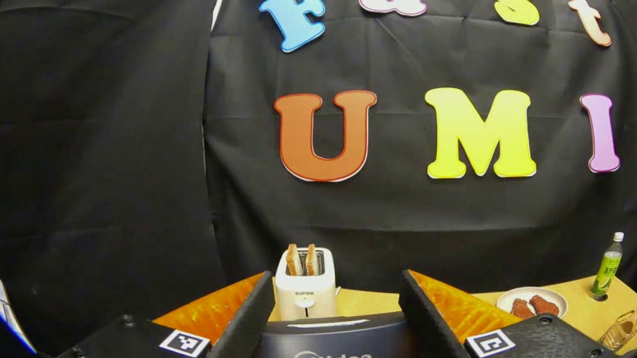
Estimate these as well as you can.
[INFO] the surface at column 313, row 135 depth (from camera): 71 centimetres
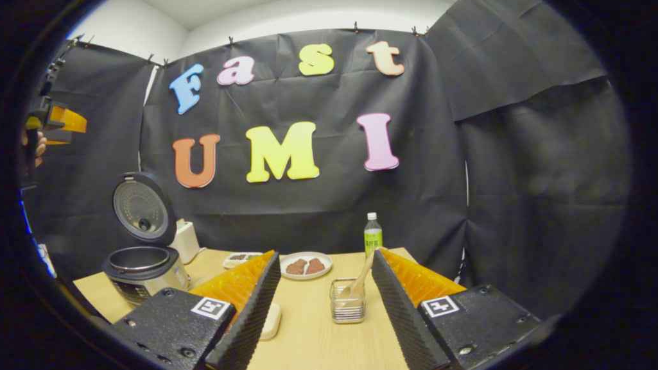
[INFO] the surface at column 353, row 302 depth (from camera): 37 centimetres
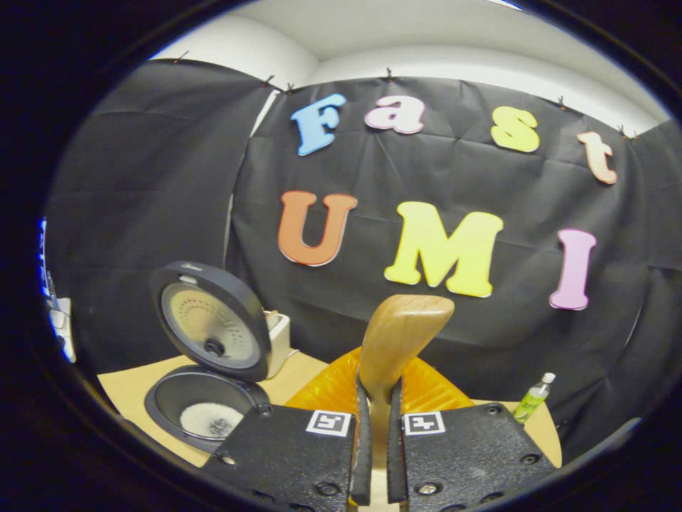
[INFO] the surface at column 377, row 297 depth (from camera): 76 centimetres
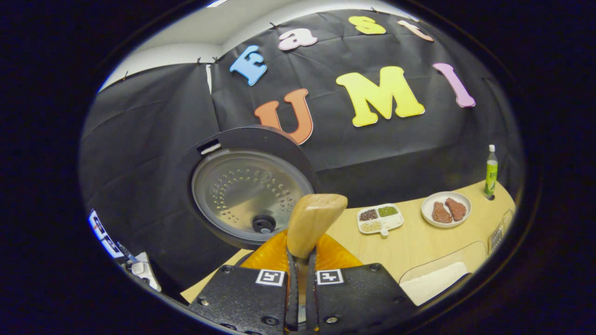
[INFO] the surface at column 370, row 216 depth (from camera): 49 centimetres
